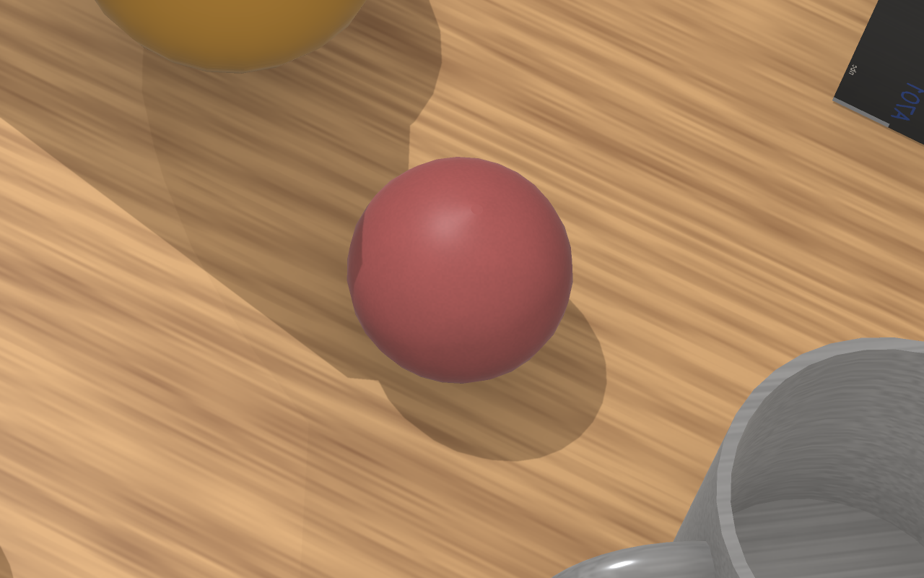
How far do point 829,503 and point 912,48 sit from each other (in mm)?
122

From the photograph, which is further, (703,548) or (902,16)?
(902,16)

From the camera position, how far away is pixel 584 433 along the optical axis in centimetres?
63.9

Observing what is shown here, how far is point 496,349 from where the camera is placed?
1.996ft

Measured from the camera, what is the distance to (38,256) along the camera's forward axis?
0.642 meters

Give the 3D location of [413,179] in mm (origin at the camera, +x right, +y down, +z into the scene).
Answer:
(-11, -25, 613)

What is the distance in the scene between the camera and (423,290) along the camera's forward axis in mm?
601

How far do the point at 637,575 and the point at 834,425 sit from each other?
0.079m

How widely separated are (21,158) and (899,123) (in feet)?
0.748

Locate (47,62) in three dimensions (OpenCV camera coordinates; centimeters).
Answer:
(-10.5, -5.7, 67.2)

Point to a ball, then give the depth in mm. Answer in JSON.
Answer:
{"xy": [460, 270], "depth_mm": 599}

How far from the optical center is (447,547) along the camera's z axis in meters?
0.618

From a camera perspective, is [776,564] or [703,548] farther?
[776,564]

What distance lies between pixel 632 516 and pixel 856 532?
0.177ft

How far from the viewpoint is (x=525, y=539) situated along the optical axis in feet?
2.040

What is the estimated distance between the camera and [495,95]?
0.687m

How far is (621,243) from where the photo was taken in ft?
2.194
